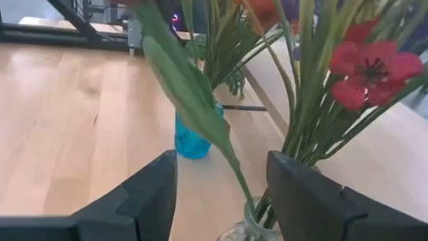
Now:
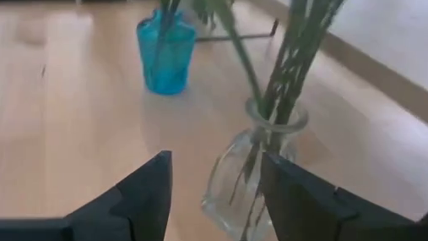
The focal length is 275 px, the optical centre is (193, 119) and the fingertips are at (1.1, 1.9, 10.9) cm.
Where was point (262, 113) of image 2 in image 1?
[254, 217]
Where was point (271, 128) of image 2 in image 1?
[260, 230]
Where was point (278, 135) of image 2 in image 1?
[264, 237]
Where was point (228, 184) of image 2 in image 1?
out of view
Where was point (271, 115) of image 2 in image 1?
[262, 218]
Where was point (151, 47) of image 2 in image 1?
[185, 120]
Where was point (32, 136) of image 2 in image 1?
[80, 180]
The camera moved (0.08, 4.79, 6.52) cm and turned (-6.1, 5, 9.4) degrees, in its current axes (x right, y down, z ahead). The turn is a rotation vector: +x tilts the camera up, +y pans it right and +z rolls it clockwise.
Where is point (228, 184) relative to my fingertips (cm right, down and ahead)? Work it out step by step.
Match in image 1: out of view, so can't triangulate
Depth by eye ≈ 25.2 cm
Right of the camera = (x - centre x) * depth / focal length = (228 - 193) * 25.2 / 275 = 3.2 cm
Down from the camera = (y - centre y) * depth / focal length = (184 - 119) * 25.2 / 275 = 6.0 cm
From the fingertips = (right, down, depth) - fingertips = (3.2, 6.0, 25.2) - (1.1, 1.9, 10.9) = (2.1, 4.1, 14.3) cm
Between the fingers? no
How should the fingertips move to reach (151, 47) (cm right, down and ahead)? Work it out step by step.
Match in image 1: (185, 120)
Lens distortion: small
Corrected for the turn = (185, 120) rotated by (6.1, -5, -9.4) degrees = (159, 94)
Shift in y = 94 - 47 = 47 px
Pixels from centre = 94 - 119 = -25 px
Depth = (focal length * move down - pixels from centre * move ahead) / shift = (275 * 4.79 - (-25) * 6.52) / 47 = (1317.25 - (-163)) / 47 = 1480.25 / 47 = 31.5 cm
Right of the camera = (x - centre x) * depth / focal length = (151 - 193) * 31.5 / 275 = -4.8 cm
Down from the camera = (y - centre y) * depth / focal length = (47 - 119) * 31.5 / 275 = -8.2 cm
From the fingertips = (right, down, depth) - fingertips = (-4.8, -8.2, 31.5) - (1.1, 1.9, 10.9) = (-5.9, -10.1, 20.6) cm
Between the fingers? no
